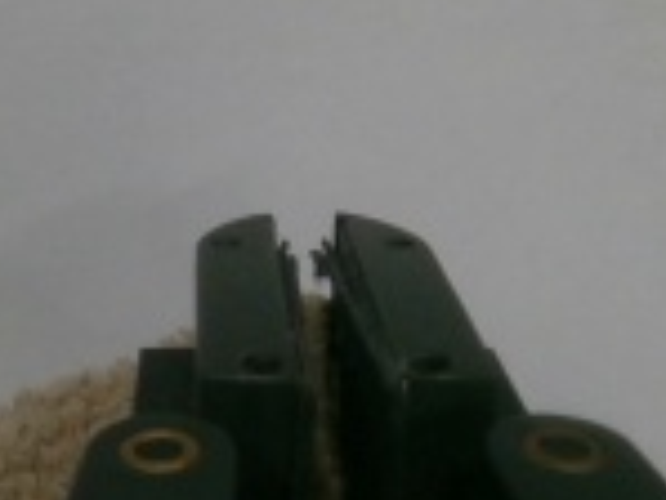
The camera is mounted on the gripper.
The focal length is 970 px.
Query: I want to know how far the spot at column 538, row 462 is from the camera. Report lengths in cm. Return JSON.
Result: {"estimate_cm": 7.2}
Query: Need depth of the spot at column 6, row 207 from the camera. Report lengths in cm. Return JSON.
Result: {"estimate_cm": 13.8}
Query: Find the distance between the spot at column 243, row 42 and the camera. Report lengths in cm. Return JSON.
Result: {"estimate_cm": 16.0}
Query: Is the spot at column 493, row 64 or is the spot at column 87, row 140 the farther one from the camera? Return JSON.
Result: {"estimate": "spot at column 493, row 64"}
Query: What depth does the camera see the spot at column 543, row 122 at, in cm? Return JSON.
Result: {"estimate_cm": 16.6}
